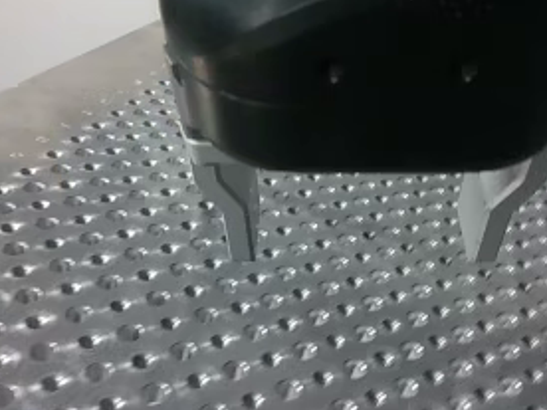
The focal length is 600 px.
the spot at (x=54, y=30) z distance from camera	139.8 centimeters.
3D dist the spot at (x=379, y=315) to the spot at (x=419, y=290)	3.3 centimeters.
the spot at (x=34, y=280) camera range	23.3 centimeters.
the spot at (x=419, y=290) distance from viewpoint	27.3 centimeters.
more distant of the spot at (x=149, y=82) / the spot at (x=379, y=315)	The spot at (x=149, y=82).
lens-to-spot at (x=316, y=311) distance	24.7 centimeters.
the spot at (x=407, y=276) depth (from camera)	27.7 centimeters.
real distance the spot at (x=34, y=280) to the spot at (x=316, y=311)	10.9 centimeters.
